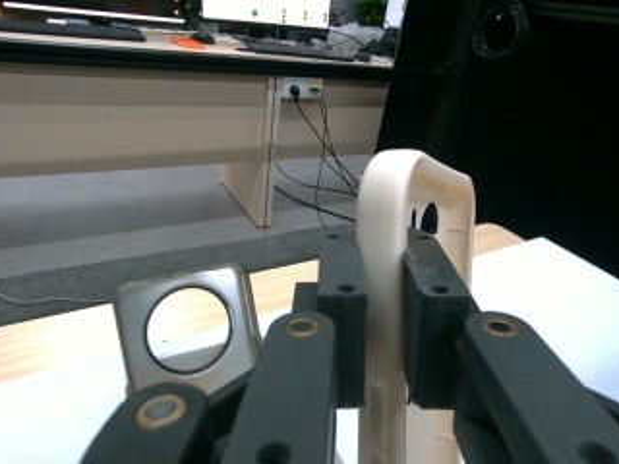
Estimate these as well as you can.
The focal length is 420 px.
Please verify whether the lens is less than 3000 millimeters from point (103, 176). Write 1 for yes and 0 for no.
1
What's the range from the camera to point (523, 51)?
Estimated at 117.0 centimeters.
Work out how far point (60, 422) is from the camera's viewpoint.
It's 32.1 centimeters away.
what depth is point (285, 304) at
48.9 centimeters, roughly.
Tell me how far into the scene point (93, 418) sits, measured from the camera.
It's roughly 32.6 centimeters from the lens.
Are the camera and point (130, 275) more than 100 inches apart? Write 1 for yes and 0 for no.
0
